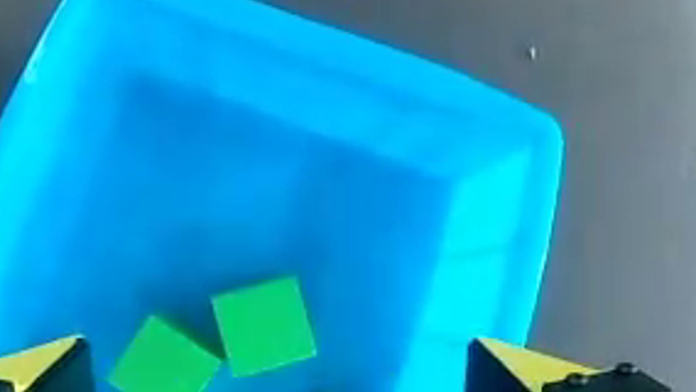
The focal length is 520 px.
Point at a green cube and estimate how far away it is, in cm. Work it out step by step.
Location: (263, 317)
Endpoints: (221, 339), (308, 314)
Size in the image = √((308 − 221)² + (339 − 314)²) = 91 px
Real size ≈ 3.0 cm
Depth = focal length × real size / size in the image = 520 × 3.0 / 91 = 17.1 cm
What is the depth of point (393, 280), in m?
0.20
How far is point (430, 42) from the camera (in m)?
0.24
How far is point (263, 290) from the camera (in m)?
0.17
